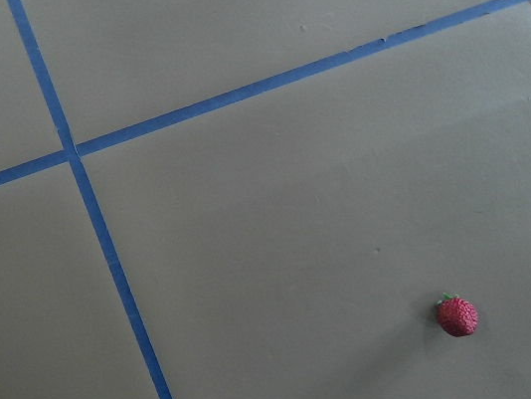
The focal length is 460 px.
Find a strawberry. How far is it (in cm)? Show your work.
Pixel: (456, 313)
Opposite edges: (454, 335), (460, 299)
Apparent size = √((460 − 454)² + (335 − 299)²) = 36 px
Real size ≈ 2.9 cm
Distance from the camera = focal length × real size ÷ apparent size = 460 × 2.9 ÷ 36 = 37.1 cm
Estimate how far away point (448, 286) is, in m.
0.39
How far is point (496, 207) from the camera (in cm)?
38.7
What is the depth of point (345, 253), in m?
0.38
